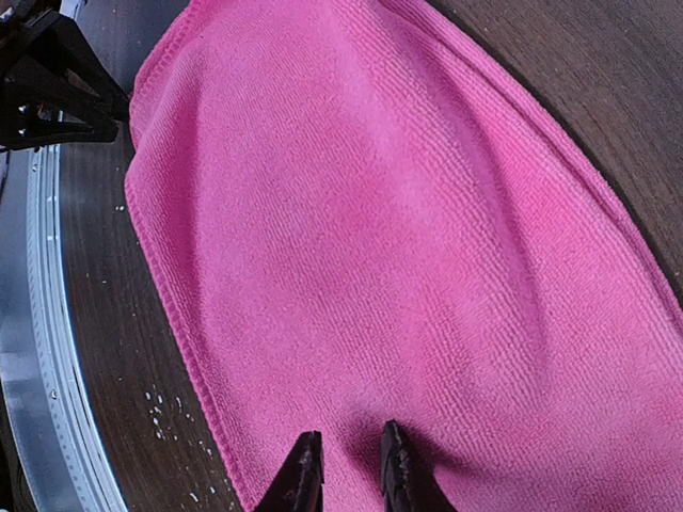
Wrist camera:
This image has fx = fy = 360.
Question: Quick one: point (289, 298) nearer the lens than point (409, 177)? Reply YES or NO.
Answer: NO

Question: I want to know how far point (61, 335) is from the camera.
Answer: 24.7 cm

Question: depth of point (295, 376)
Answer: 10.8 cm

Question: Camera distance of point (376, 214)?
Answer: 9.8 cm

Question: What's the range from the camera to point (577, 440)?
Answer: 6.7 cm

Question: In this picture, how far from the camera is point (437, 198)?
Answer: 8.4 cm

